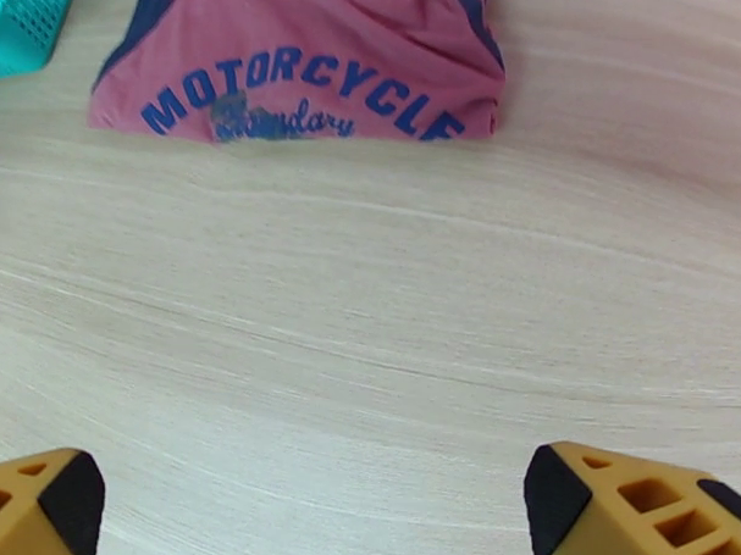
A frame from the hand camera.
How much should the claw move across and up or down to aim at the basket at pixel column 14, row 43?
Jog 253mm left and 60mm up.
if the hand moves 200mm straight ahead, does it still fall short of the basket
yes
